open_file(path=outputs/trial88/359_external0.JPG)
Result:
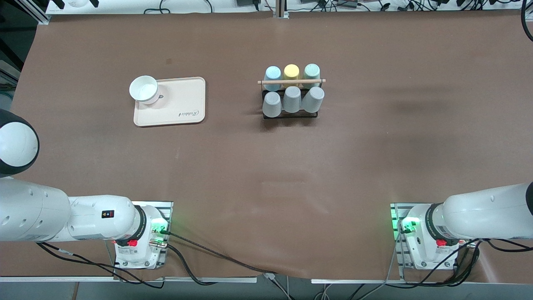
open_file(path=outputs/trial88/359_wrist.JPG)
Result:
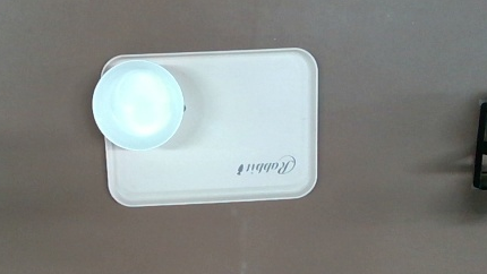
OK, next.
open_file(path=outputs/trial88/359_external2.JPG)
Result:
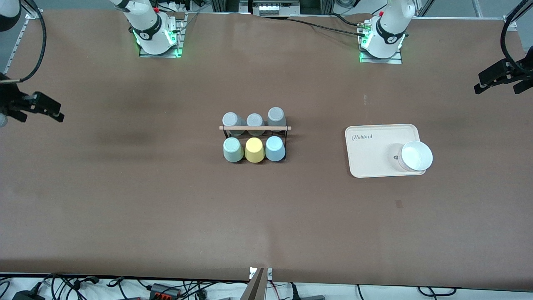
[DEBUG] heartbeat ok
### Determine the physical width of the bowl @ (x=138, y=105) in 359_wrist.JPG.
0.122 m.

